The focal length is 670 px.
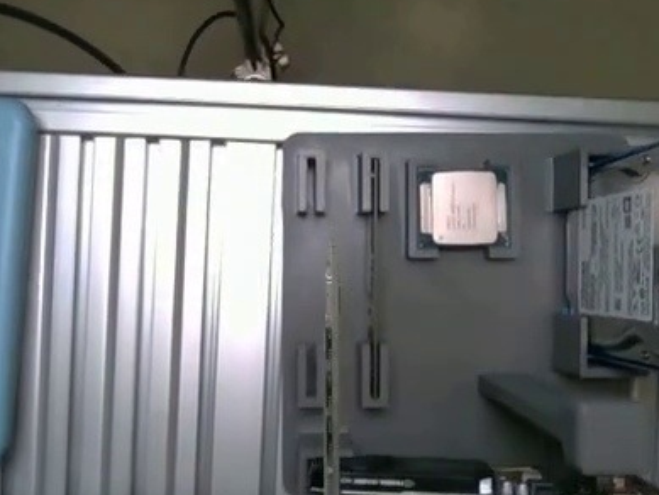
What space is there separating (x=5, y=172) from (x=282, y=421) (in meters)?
0.214

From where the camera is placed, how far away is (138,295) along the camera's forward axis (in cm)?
39.6

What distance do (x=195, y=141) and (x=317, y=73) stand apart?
3.008 feet

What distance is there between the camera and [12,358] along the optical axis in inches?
14.24

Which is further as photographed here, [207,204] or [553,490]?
[207,204]

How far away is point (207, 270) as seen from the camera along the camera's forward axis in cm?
40.0

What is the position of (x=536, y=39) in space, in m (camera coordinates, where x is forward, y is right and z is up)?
(1.320, 0.393, 0.396)

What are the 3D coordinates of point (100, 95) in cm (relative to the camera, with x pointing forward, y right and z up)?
(40.0, -13.9, 9.2)

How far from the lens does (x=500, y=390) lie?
368 mm

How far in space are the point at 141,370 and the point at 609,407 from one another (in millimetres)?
257

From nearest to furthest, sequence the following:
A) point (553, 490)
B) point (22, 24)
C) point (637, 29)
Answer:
point (553, 490) → point (22, 24) → point (637, 29)

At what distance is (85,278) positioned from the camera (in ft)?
1.292

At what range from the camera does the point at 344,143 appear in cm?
40.4

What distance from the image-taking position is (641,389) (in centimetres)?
41.5

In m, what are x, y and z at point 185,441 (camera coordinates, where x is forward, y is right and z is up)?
(0.392, -0.087, -0.117)

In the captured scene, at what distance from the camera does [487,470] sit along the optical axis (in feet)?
1.102

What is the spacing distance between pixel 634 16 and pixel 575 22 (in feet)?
0.382

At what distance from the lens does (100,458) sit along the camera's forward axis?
1.273ft

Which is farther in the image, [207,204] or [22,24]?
[22,24]

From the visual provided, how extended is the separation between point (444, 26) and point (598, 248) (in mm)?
1037

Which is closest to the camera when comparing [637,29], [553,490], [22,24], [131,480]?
[553,490]

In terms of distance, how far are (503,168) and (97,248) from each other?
0.246m
